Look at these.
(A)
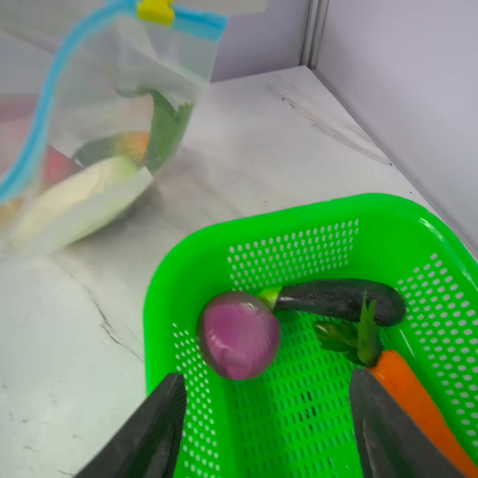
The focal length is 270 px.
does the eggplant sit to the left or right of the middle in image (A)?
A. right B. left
A
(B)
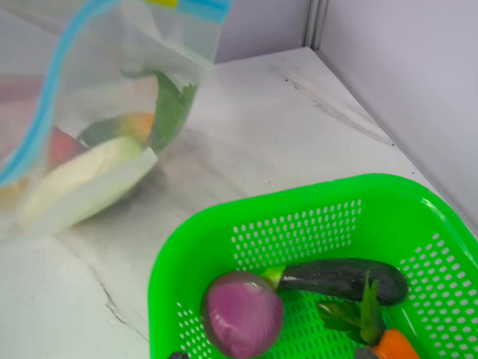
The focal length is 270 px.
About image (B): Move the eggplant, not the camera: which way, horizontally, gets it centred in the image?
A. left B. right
A
